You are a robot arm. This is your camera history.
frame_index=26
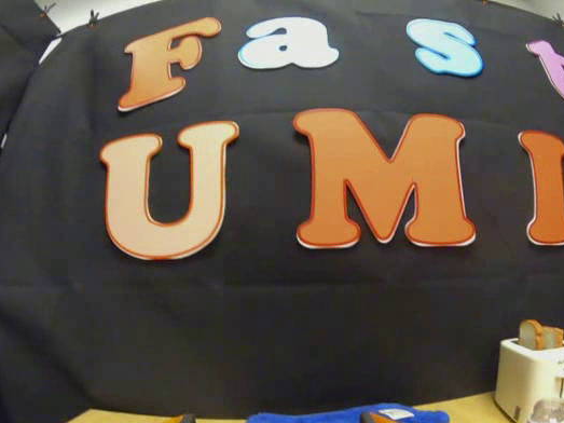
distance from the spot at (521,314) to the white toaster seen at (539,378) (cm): 20.6
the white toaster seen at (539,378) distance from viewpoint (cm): 38.2
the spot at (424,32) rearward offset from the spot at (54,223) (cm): 11.0
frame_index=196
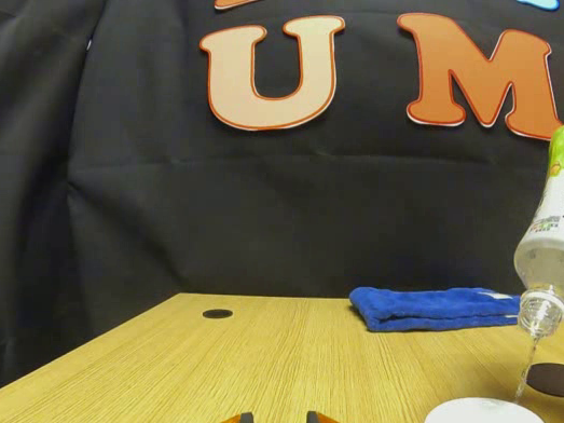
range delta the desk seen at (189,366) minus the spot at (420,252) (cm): -30.1
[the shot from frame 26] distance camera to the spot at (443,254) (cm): 64.4
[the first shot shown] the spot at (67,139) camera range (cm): 72.9
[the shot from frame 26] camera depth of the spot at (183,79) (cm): 76.1
